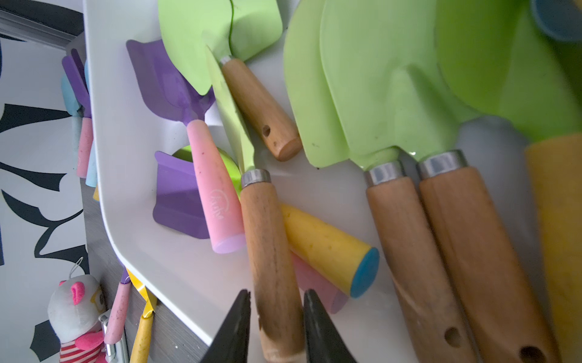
What is the fingertip distance to the pink handle seen at (x=221, y=204)?
around 6.3 cm

How far is it from the fingertips to the wooden handle seen at (x=261, y=110)?
around 10.0 cm

From the camera, how far is the shovel seen at (x=500, y=64)?
around 7.6 cm

In which direction and by how much should the end effector translate sideways to align with the shovel seen at (x=500, y=64)?
8.2 cm to the right

